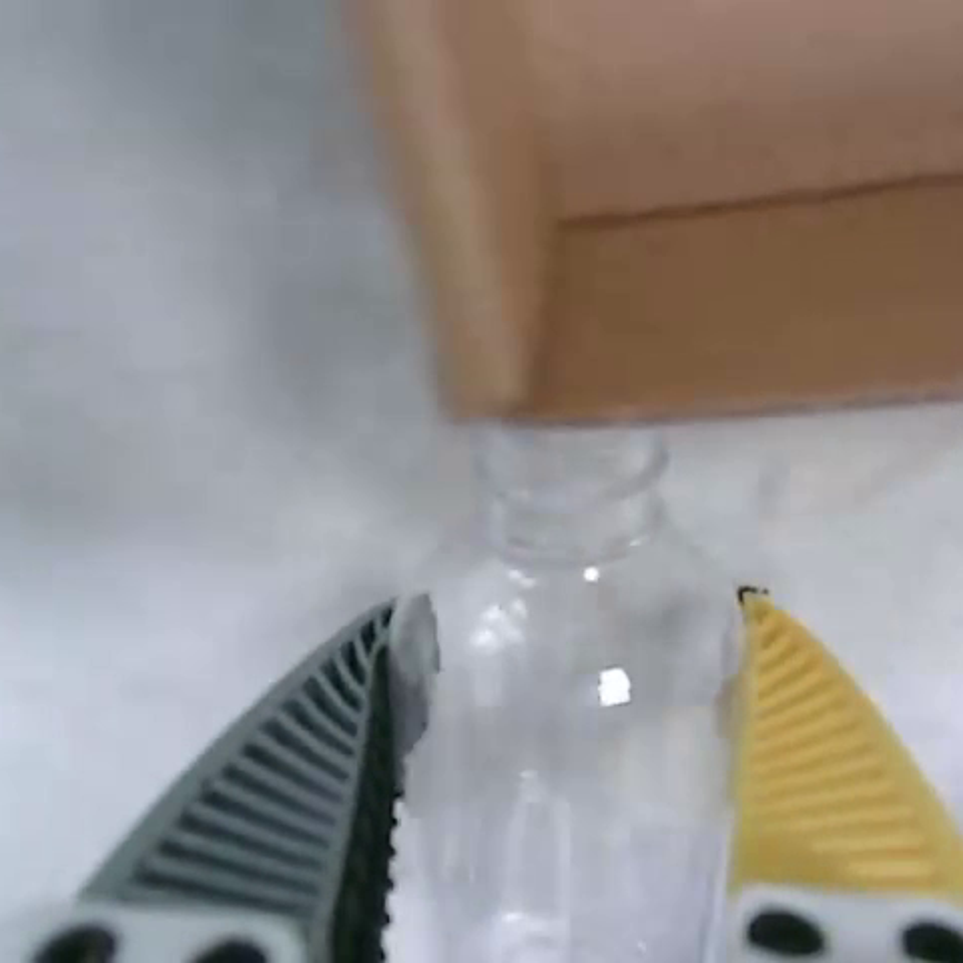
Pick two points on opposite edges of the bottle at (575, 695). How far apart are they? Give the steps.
Physical size ≈ 3.6 cm
Endpoints: (422, 695), (733, 695)
Size in pixels = 733 - 422 = 311 px
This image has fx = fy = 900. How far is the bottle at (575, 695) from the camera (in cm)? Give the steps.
Distance = focal length * physical size / size in pixels = 900 * 3.6 / 311 = 10.4 cm
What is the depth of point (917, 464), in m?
0.13
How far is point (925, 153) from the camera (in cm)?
10.3
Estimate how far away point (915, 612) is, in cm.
13.9
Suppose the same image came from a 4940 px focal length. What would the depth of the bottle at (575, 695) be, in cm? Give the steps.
Distance = focal length * physical size / size in pixels = 4940 * 3.6 / 311 = 57.2 cm
